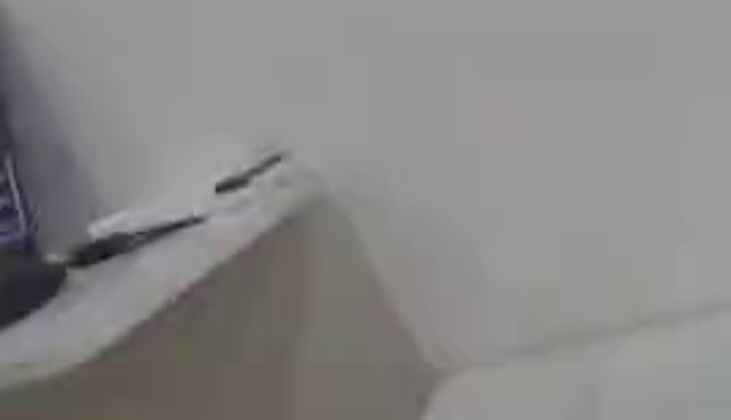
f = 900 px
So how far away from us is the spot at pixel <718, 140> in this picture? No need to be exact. 0.67 m
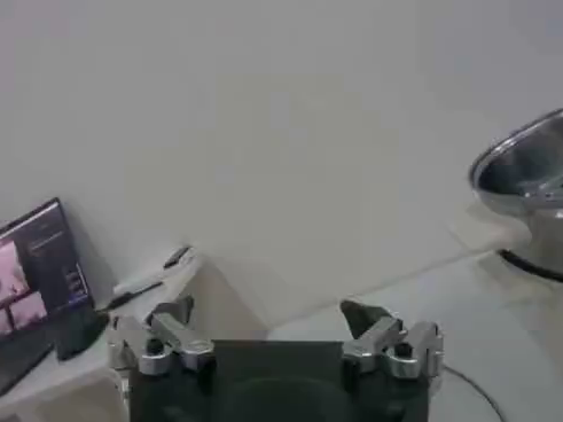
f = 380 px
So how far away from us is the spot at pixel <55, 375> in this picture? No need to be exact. 0.51 m
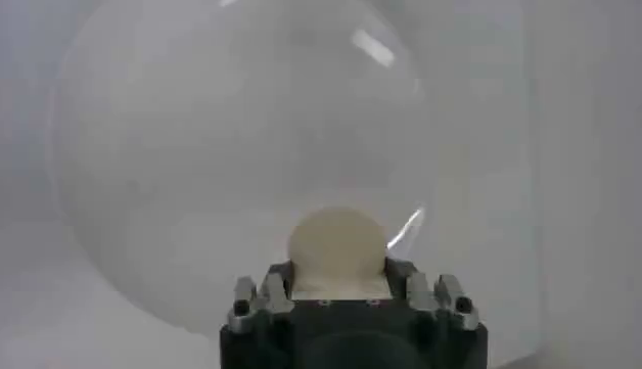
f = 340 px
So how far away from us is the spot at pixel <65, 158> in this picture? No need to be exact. 0.25 m
